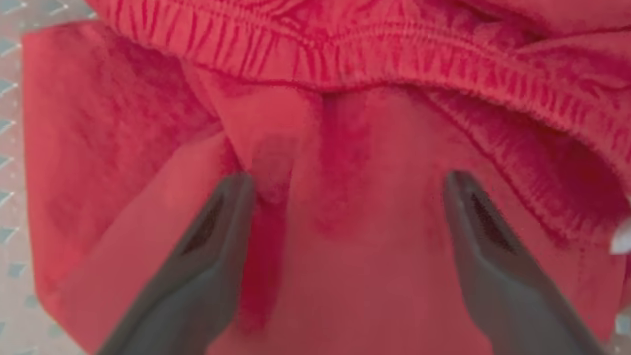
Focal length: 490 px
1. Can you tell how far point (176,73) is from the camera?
Roughly 0.137 meters.
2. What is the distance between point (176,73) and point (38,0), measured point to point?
They're about 0.062 meters apart.
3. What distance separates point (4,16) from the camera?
The depth is 0.153 meters.
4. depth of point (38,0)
Depth: 0.159 meters.
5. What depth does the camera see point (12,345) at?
The depth is 0.160 meters.
